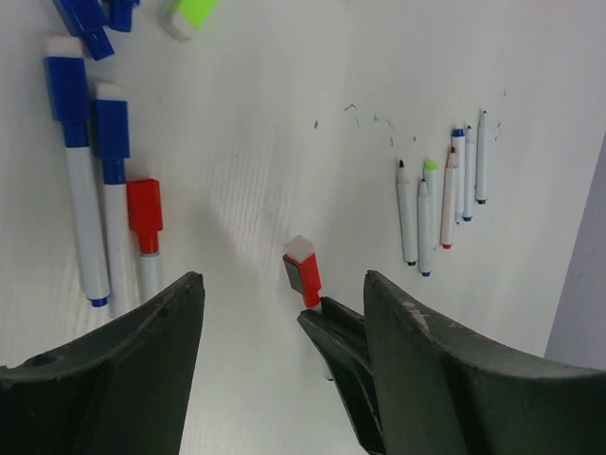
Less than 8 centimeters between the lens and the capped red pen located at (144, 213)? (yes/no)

No.

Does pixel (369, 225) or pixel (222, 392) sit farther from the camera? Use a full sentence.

Between pixel (369, 225) and pixel (222, 392), the one lying at greater depth is pixel (369, 225).

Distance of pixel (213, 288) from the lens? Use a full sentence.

Pixel (213, 288) sits 22.5 centimeters from the camera.

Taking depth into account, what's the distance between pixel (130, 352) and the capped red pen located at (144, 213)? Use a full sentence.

From pixel (130, 352) to the capped red pen located at (144, 213) it is 11.4 centimeters.

